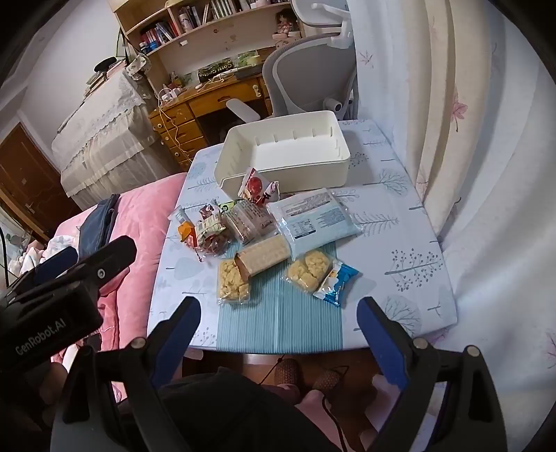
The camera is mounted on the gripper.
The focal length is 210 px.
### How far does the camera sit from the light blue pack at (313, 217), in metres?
0.401 m

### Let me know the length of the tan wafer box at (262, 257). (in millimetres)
92 mm

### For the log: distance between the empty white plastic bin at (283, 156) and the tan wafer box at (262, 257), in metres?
0.324 m

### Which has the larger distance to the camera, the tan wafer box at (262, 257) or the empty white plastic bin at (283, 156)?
the empty white plastic bin

